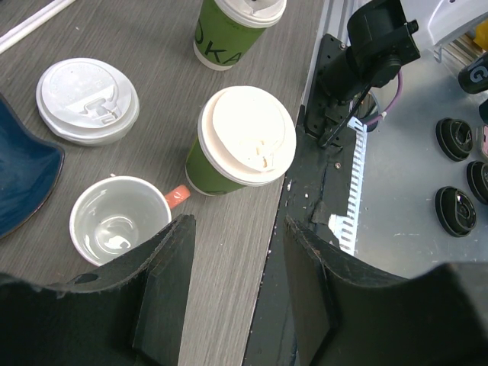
find the forward offset of the round white plastic sip lid at (87, 99) from the fingertips along the approach axis
Roughly is fine.
0.16 meters
What distance lies between the pink handle at (180, 194) and the tips of the gripper? Roughly is fine.
0.12 meters
How far from the tips of my gripper is the green cup at (214, 171)? Roughly is fine.
0.11 meters
